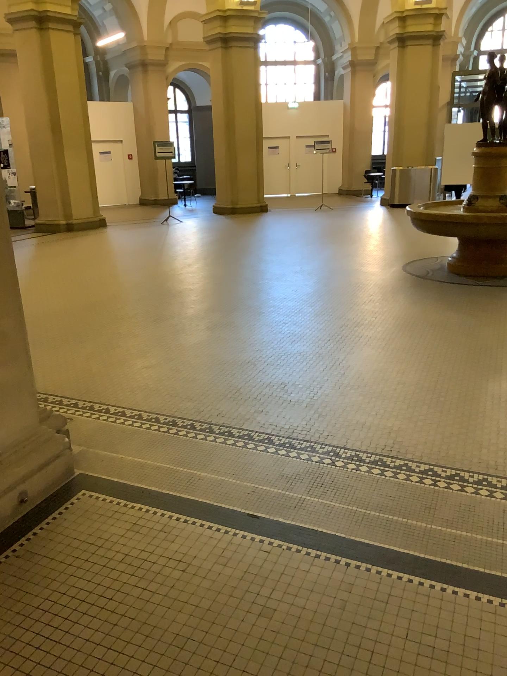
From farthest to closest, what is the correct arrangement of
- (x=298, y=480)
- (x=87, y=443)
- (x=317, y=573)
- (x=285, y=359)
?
(x=285, y=359), (x=87, y=443), (x=298, y=480), (x=317, y=573)

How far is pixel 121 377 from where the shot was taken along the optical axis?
407cm

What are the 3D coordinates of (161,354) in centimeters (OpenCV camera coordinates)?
(-73, 19, 449)

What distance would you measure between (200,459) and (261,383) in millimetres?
1042

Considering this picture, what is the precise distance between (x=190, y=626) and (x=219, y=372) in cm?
231

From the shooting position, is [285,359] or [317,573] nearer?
[317,573]

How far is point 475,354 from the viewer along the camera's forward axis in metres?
4.27

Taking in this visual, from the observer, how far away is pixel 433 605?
6.45 ft

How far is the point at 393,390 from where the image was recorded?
3.71 metres

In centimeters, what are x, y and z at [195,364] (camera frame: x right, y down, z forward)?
(-43, 26, 427)

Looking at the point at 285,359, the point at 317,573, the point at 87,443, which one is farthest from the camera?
the point at 285,359

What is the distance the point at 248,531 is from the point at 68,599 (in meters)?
0.75

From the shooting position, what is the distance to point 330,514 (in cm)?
248

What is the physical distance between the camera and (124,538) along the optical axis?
7.73 feet

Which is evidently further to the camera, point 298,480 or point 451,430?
point 451,430

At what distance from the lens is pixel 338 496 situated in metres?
2.61

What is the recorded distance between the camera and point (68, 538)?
237 cm

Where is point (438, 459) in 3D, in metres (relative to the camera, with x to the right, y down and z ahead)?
(0.95, 0.66, 2.87)

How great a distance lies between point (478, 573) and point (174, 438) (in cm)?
172

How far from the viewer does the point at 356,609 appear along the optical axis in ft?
6.42

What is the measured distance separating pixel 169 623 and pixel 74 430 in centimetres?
166

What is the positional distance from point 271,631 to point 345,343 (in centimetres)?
295

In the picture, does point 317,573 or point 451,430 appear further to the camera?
point 451,430
